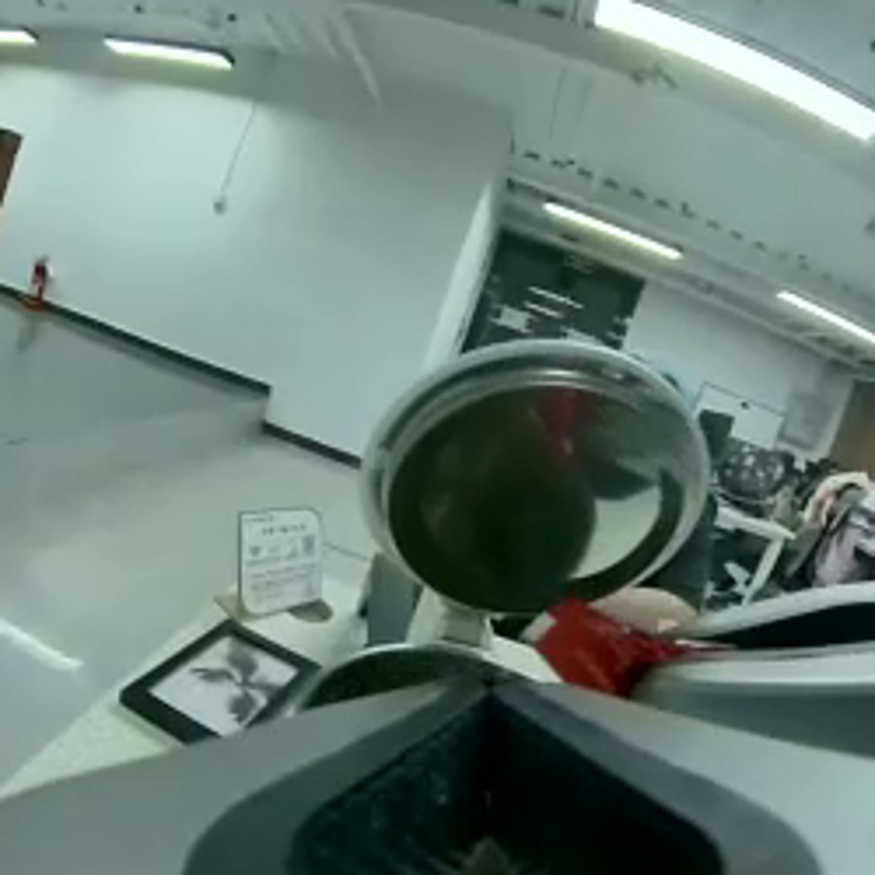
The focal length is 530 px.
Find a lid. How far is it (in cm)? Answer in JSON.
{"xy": [533, 474], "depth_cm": 18.5}
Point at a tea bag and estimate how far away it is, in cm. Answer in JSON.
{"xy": [593, 645], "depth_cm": 12.9}
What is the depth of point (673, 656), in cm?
12.4
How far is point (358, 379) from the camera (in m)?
3.894
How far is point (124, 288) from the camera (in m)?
3.808
